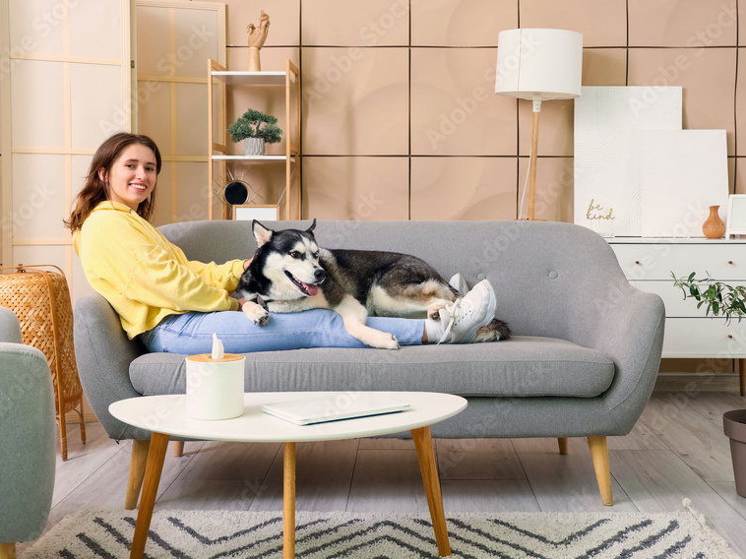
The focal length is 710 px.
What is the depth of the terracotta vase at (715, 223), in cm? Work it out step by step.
Edge pixels: (714, 205), (714, 238)
Real size ~ 17.6 cm
Apparent size = 238 - 205 = 33 px
Depth = focal length * real size / apparent size = 710 * 17.6 / 33 = 378.7 cm
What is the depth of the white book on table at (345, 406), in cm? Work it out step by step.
Edge pixels: (271, 415), (397, 399)
Real size ~ 27.6 cm
Apparent size = sqrt((397 - 271)**2 + (415 - 399)**2) = 127 px
Depth = focal length * real size / apparent size = 710 * 27.6 / 127 = 154.3 cm
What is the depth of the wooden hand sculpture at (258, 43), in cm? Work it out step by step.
Edge pixels: (263, 10), (250, 70)
Real size ~ 32.6 cm
Apparent size = sqrt((263 - 250)**2 + (70 - 10)**2) = 61 px
Depth = focal length * real size / apparent size = 710 * 32.6 / 61 = 379.4 cm
